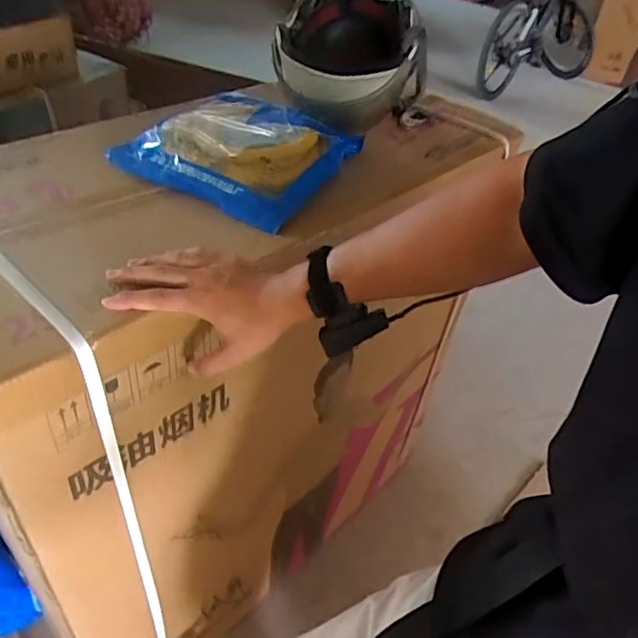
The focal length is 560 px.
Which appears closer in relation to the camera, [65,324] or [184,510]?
[65,324]

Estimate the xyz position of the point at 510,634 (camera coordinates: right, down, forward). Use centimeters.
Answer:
(14.0, 23.1, 41.0)

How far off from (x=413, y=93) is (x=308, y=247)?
1.409 feet

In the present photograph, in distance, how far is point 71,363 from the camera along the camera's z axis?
50.3 cm

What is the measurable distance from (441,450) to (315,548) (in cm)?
54.8

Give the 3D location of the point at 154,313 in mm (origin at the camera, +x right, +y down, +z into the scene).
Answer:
(-160, -6, 544)

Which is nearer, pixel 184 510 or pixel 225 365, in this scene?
pixel 225 365

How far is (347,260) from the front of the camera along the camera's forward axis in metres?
0.513

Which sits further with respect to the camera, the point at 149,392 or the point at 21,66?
the point at 21,66

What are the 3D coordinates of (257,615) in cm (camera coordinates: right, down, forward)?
(-13.1, 63.8, 120.5)

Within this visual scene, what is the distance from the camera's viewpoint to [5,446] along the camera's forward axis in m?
0.506

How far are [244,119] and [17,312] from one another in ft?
1.512

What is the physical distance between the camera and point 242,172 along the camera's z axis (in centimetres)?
76.5

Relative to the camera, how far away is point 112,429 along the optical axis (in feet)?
1.938

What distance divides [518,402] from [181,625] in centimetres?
115.7

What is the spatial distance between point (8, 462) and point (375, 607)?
1.259 feet

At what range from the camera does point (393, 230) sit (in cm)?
49.1

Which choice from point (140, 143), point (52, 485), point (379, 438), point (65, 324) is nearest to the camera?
point (65, 324)

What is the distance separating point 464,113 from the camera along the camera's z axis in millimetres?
1059

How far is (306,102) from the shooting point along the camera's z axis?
82.4cm

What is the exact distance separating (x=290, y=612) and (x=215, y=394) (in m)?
0.781

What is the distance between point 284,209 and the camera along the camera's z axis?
71.2 centimetres

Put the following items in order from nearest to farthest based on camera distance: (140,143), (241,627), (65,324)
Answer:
(65,324) < (140,143) < (241,627)
